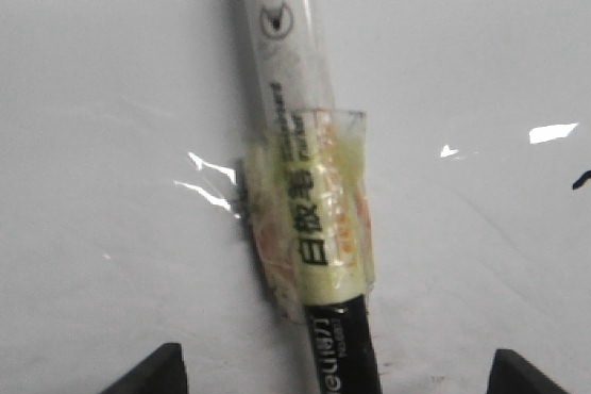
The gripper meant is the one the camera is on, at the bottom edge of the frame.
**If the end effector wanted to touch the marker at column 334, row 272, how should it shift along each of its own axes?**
0.1 centimetres to the left, 2.2 centimetres up, 1.2 centimetres forward

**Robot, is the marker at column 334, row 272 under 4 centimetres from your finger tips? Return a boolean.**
true

